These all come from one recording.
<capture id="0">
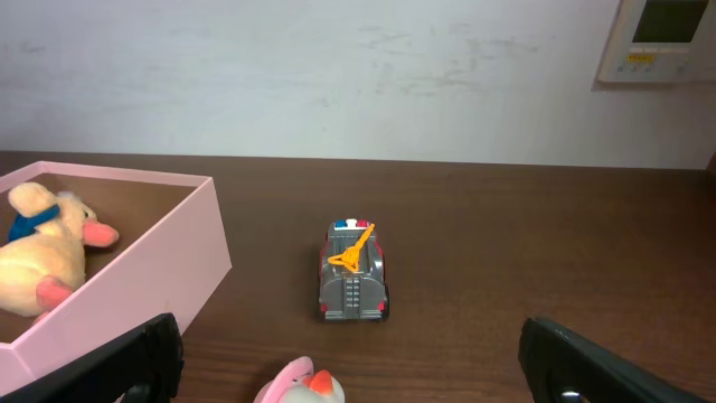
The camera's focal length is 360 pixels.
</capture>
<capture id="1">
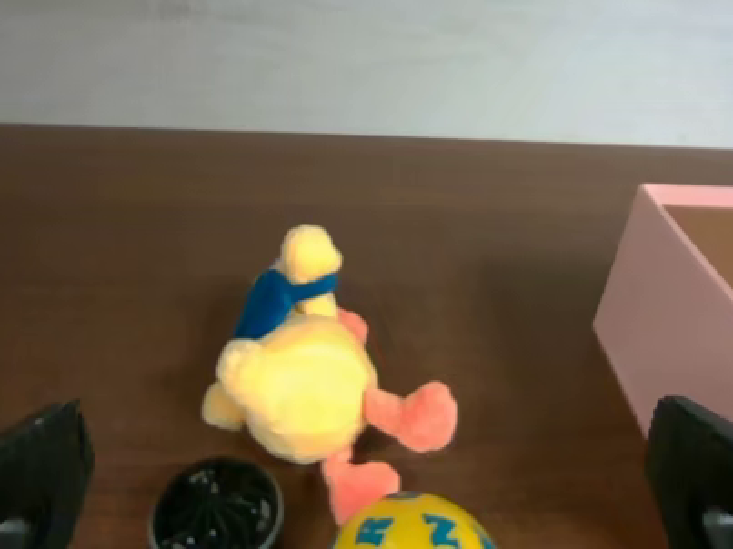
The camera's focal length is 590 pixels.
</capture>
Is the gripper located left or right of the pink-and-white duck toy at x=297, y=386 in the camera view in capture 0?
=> right
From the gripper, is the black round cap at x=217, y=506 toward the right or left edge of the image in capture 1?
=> left
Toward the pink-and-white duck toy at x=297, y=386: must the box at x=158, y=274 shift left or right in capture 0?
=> right
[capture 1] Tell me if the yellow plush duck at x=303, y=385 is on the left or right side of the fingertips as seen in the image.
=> left
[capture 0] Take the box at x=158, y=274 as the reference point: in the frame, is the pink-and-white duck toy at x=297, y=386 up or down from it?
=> down
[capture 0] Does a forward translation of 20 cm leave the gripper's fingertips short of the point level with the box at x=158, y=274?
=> no
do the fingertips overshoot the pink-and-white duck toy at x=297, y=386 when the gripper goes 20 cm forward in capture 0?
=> yes
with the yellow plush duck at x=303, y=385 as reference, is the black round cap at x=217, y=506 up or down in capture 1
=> down
